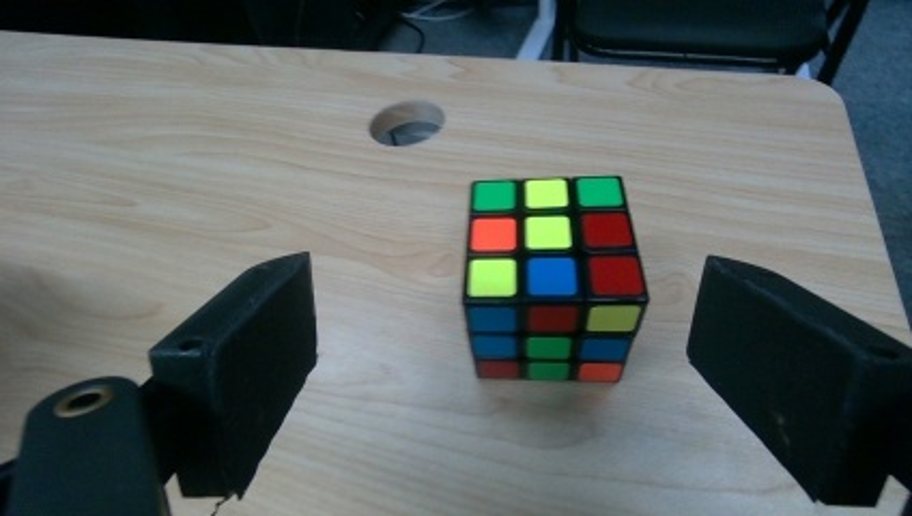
Question: How far from the camera would you say the cube is in centimeters? A rough figure will do.
Answer: 14

Question: I'd like to know the width of the cube. Give it in centimeters. A rough figure will do.
Answer: 5

